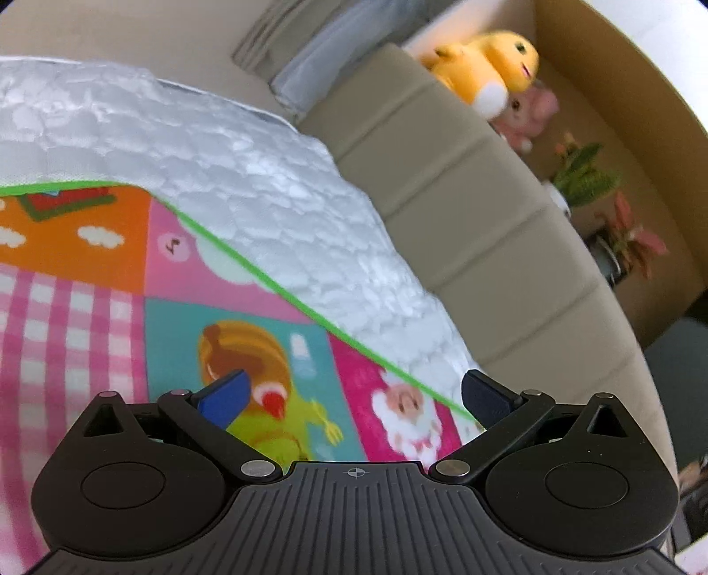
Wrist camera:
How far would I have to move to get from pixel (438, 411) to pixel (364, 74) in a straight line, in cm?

Approx. 70.5 cm.

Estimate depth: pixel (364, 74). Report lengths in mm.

Approx. 647 mm.

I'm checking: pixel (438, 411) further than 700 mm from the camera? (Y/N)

N.

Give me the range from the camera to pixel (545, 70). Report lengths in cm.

Approx. 89.3 cm.

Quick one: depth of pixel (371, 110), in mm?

Approx. 651 mm.

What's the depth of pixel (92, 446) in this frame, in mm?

Approx. 51 mm.

